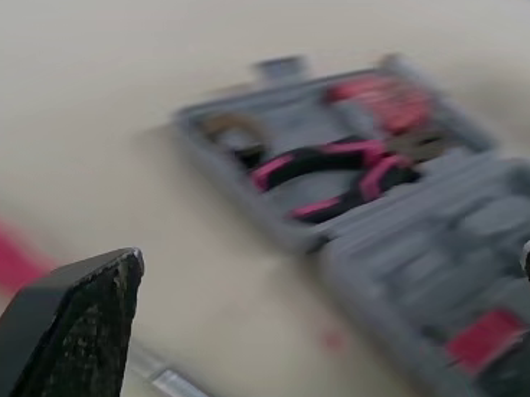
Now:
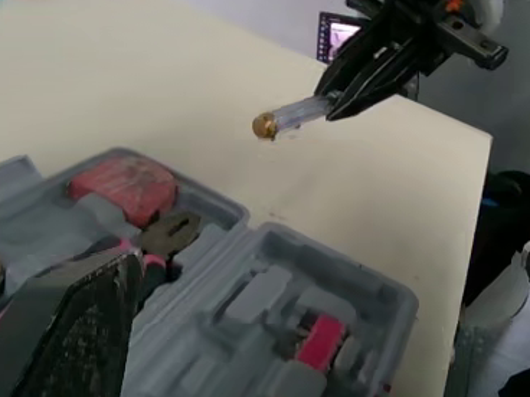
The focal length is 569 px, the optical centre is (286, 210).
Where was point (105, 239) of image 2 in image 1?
[354, 135]
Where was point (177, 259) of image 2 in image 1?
[420, 167]
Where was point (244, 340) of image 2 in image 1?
[475, 252]
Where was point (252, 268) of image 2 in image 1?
[495, 193]
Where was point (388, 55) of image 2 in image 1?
moved
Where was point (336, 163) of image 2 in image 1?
out of view
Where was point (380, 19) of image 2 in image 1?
moved
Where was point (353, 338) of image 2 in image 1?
out of view
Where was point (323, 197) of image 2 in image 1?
out of view
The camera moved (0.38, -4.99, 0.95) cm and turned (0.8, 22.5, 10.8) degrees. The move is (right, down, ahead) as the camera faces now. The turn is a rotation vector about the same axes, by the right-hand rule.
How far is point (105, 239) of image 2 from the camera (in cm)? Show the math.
In image 1: (354, 135)
Lens distortion: small
With the camera's turn undone = (354, 135) rotated by (-0.8, -22.5, -10.8) degrees = (112, 151)
Shift in y = 151 − 239 = -88 px
Pixels from centre = 151 − 210 = -59 px
Depth = (focal length × move down − pixels from centre × move ahead) / shift = (569 × (-4.99) − (-59) × 0.95) / (-88) = (-2839.31 − (-56.05)) / (-88) = -2783.26 / (-88) = 31.6 cm
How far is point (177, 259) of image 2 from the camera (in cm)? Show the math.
In image 1: (420, 167)
Lens distortion: small
With the camera's turn undone = (420, 167) rotated by (-0.8, -22.5, -10.8) degrees = (185, 173)
Shift in y = 173 − 259 = -86 px
Pixels from centre = 173 − 210 = -37 px
Depth = (focal length × move down − pixels from centre × move ahead) / shift = (569 × (-4.99) − (-37) × 0.95) / (-86) = (-2839.31 − (-35.15)) / (-86) = -2804.16 / (-86) = 32.6 cm
